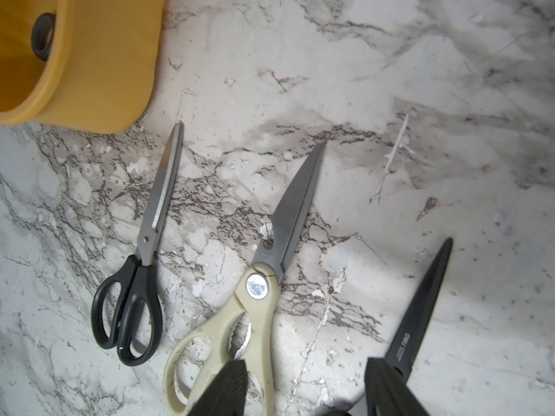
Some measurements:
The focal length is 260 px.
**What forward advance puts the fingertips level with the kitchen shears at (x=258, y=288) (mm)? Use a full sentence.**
The fingertips would come level with the kitchen shears at (x=258, y=288) after a forward move of 58 millimeters.

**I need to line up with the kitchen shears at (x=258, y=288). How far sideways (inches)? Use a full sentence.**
The horizontal offset in the image from the tool tip to the kitchen shears at (x=258, y=288) is 0.9 inches left.

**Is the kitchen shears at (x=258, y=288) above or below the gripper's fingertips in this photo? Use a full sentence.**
The kitchen shears at (x=258, y=288) appears above the gripper's fingertips in the photo.

